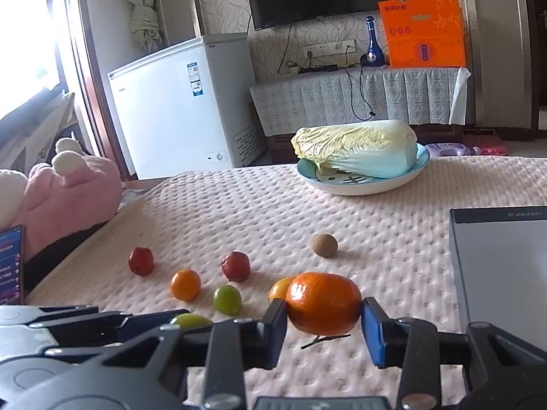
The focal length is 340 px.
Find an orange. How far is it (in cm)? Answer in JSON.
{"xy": [325, 304], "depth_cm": 13.1}
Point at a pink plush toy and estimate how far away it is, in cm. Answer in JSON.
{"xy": [72, 195], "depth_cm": 43.6}
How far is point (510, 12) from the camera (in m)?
1.490
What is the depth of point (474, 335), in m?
0.082
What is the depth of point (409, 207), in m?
0.412
